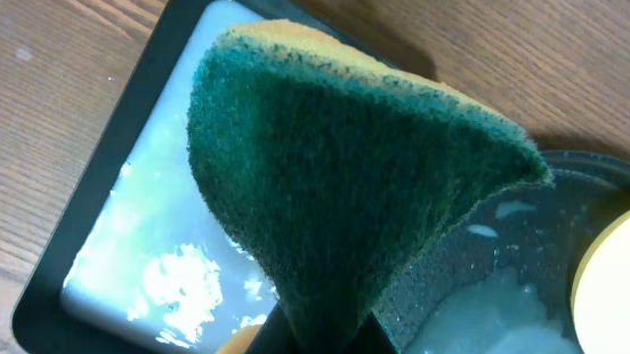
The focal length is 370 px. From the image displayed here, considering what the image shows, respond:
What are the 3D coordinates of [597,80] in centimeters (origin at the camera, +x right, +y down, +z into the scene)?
(22.7, -7.8, 29.1)

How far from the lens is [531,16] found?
0.916 feet

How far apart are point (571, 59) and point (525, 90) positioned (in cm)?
4.5

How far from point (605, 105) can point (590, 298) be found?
6.33 inches

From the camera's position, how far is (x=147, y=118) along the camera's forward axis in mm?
257

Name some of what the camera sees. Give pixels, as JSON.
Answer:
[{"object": "sponge", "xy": [341, 177]}]

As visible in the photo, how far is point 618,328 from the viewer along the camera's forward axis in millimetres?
311

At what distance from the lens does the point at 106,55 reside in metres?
0.252

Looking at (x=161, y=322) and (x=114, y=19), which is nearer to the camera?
(x=114, y=19)

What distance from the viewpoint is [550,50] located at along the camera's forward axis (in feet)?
0.932

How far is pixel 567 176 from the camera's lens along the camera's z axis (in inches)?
11.56

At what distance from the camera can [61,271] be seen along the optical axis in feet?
0.824

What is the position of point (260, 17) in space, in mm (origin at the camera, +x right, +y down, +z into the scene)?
(-37, -110, 256)

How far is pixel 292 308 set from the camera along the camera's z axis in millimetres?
66

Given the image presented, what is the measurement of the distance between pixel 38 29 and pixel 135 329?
0.219m

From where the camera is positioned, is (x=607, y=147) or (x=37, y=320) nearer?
(x=37, y=320)

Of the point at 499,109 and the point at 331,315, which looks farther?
the point at 499,109

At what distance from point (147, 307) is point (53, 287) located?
2.46 inches
